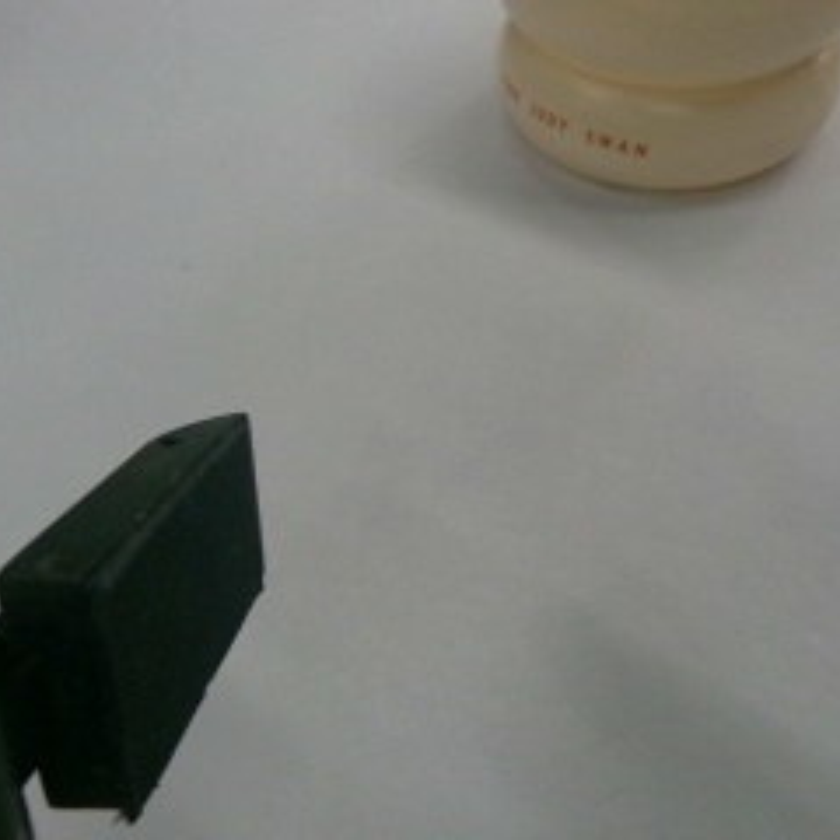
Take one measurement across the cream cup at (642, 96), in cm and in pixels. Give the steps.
Physical size: about 9.0 cm
Edges: (509, 96), (834, 96)
Apparent size = 834 - 509 = 325 px
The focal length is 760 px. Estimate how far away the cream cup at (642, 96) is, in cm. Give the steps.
Distance = focal length * physical size / apparent size = 760 * 9.0 / 325 = 21.0 cm
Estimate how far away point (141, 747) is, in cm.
6.9
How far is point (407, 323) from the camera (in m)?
0.20
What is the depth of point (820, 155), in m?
0.23
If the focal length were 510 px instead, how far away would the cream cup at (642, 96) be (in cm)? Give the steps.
Distance = focal length * physical size / apparent size = 510 * 9.0 / 325 = 14.1 cm
